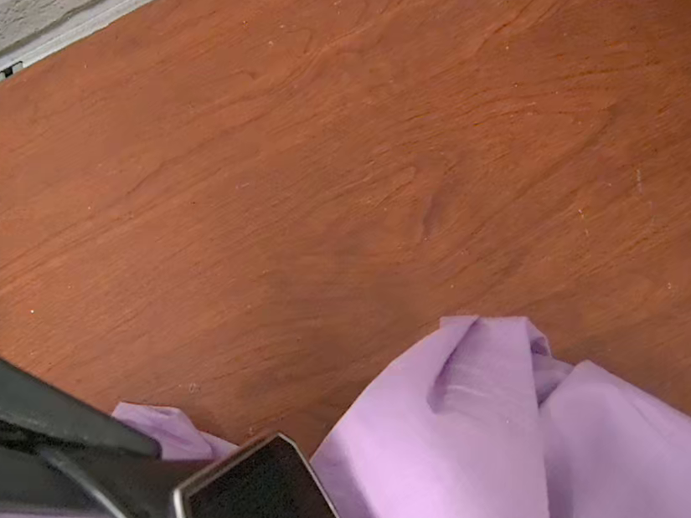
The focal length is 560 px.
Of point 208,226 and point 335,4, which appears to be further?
point 335,4

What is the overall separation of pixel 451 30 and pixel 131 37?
245 millimetres

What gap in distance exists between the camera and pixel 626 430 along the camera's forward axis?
0.228 m

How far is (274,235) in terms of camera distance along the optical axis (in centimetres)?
35.3

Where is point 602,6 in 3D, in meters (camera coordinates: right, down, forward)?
(0.155, -0.141, 0.385)

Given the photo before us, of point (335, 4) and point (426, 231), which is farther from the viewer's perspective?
point (335, 4)

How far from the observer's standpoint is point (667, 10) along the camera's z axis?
37.4cm

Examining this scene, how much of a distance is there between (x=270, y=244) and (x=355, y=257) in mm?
54

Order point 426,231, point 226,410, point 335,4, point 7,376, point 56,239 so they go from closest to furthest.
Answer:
point 7,376 → point 226,410 → point 426,231 → point 56,239 → point 335,4

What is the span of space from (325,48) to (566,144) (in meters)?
0.173

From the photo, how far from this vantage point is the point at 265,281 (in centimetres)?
34.0

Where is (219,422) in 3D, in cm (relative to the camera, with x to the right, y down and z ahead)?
(-7.2, 8.6, 30.5)

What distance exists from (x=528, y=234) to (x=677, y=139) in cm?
9.4

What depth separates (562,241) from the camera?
32.1cm

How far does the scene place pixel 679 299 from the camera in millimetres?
298

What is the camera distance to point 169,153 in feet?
1.306

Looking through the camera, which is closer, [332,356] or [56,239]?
[332,356]

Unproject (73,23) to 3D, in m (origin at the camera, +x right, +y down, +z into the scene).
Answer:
(-0.254, -0.201, 0.532)

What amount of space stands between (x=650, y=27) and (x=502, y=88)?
0.089 m

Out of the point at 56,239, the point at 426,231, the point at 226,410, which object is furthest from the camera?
the point at 56,239

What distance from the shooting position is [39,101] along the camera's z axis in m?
0.443

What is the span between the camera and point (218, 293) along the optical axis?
1.120 ft

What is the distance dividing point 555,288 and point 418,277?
0.235 ft
